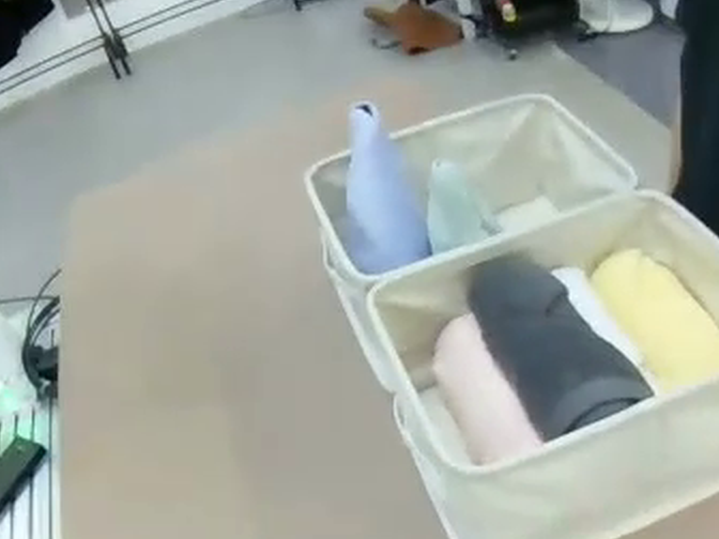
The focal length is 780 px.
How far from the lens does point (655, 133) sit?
2.515 meters

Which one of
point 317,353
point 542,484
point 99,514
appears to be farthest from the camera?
point 317,353

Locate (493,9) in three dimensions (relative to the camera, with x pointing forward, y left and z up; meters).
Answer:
(3.207, -0.574, 1.130)

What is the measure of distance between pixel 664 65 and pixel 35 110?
330.3cm

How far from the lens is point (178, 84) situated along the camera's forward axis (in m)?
3.788

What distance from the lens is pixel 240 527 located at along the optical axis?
65.0 centimetres

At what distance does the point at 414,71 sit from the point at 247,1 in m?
1.675

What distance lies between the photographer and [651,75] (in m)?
2.847

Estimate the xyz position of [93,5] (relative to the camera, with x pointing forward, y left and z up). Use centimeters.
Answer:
(409.8, 148.4, 154.4)

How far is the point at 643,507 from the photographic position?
0.544 m

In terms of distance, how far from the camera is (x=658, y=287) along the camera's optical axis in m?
0.654

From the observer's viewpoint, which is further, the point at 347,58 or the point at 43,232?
the point at 347,58

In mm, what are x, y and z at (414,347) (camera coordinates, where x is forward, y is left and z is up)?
(682, -48, -68)

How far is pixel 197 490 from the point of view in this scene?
0.692 metres

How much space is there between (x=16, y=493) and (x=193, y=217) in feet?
1.480

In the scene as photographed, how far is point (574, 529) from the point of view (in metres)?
0.531

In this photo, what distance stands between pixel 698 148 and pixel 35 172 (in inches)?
131.62

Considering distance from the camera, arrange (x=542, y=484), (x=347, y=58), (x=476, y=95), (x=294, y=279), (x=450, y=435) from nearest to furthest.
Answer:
(x=542, y=484) < (x=450, y=435) < (x=294, y=279) < (x=476, y=95) < (x=347, y=58)

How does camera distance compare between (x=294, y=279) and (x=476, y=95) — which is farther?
(x=476, y=95)

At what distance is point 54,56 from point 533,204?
4050 millimetres

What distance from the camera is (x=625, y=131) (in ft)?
8.398

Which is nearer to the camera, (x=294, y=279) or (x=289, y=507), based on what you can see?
(x=289, y=507)

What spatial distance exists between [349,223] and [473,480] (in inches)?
14.60
